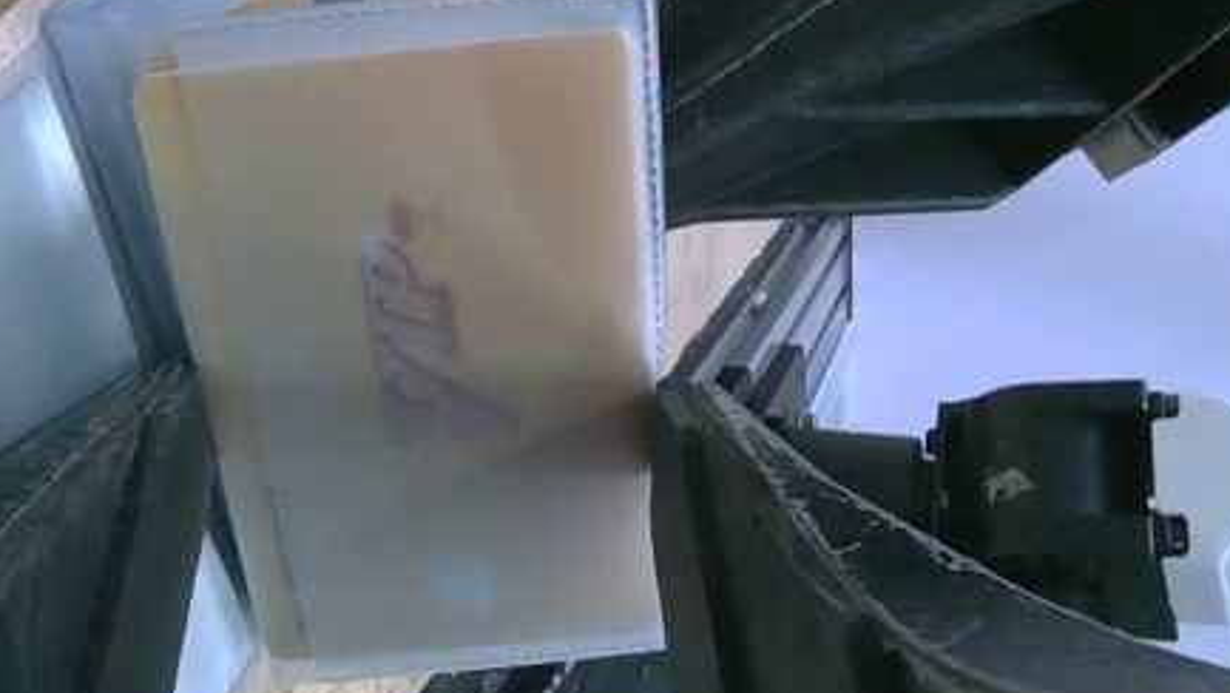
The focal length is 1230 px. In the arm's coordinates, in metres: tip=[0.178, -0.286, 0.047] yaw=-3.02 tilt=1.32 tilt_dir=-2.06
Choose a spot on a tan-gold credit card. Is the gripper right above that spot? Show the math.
Tan-gold credit card: at (401, 146)
Where the gripper would land: (429, 398)
Gap right in the picture: about -0.023 m
Gap up in the picture: about 0.027 m
Picture right, in the arm's axes = (cos(yaw), sin(yaw)) = (cos(-3.02), sin(-3.02)) = (-0.993, -0.121)
Picture up, in the arm's axes = (-sin(yaw), cos(yaw)) = (0.121, -0.993)
Move = gap right * picture right + gap up * picture up = -0.023 * (-0.993, -0.121) + 0.027 * (0.121, -0.993) = (0.026, -0.024) m
Goal = tip + move = (0.178, -0.286) + (0.026, -0.024) = (0.204, -0.310) m
Distance to move = sqrt(0.026^2 + (-0.024)^2) = 0.035 m
Lined up (within 0.02 m)? 0.035 >= 0.02, so no
